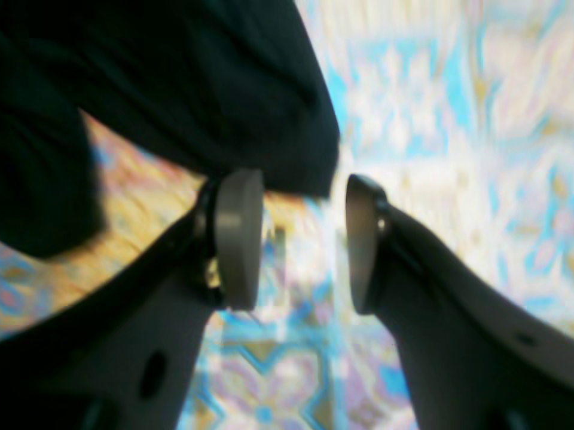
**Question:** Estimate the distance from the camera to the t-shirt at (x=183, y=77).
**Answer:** Approximately 21.2 cm.

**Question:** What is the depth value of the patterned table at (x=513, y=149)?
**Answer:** Approximately 18.5 cm.

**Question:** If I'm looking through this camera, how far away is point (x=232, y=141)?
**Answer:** Approximately 20.3 cm.

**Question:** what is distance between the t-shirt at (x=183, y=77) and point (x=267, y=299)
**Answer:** Approximately 15.0 cm.

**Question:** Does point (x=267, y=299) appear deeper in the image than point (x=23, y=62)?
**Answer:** No.

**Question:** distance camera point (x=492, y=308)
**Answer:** Approximately 5.9 cm.

